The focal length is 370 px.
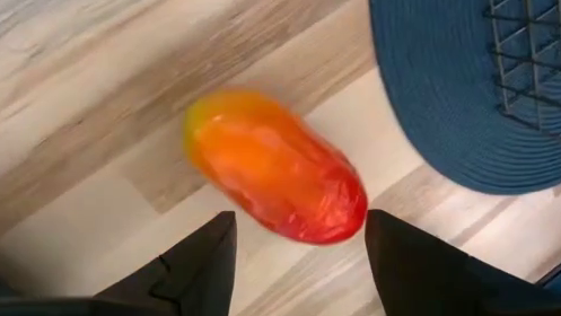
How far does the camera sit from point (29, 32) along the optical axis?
16.0cm

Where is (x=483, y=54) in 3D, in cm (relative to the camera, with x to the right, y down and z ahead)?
(14.0, -7.1, 25.6)

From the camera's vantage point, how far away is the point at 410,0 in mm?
222

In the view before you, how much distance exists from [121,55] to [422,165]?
0.22m

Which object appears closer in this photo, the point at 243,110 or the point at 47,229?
the point at 243,110

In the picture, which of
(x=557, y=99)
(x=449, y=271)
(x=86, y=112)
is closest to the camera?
(x=449, y=271)

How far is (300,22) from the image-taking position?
0.20 metres

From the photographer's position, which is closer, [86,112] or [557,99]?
[86,112]

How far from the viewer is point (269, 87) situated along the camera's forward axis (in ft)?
0.69

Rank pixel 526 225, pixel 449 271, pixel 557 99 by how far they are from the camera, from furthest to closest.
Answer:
pixel 526 225 → pixel 557 99 → pixel 449 271

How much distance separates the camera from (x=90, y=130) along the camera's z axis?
18.4 cm

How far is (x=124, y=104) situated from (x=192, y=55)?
0.141 feet

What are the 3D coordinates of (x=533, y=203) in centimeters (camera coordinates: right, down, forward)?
(23.3, 4.2, 34.2)

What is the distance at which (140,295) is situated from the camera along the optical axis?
5.9 centimetres

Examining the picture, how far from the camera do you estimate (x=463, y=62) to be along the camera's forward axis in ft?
0.83

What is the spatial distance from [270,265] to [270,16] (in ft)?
0.54

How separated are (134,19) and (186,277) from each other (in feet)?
0.49

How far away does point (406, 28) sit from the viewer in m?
0.23

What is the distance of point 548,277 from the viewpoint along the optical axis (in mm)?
396

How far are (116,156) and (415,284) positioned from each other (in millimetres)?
167

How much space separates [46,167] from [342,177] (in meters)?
0.15

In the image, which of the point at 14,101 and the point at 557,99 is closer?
the point at 14,101

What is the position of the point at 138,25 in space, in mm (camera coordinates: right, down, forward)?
(-69, -64, 175)
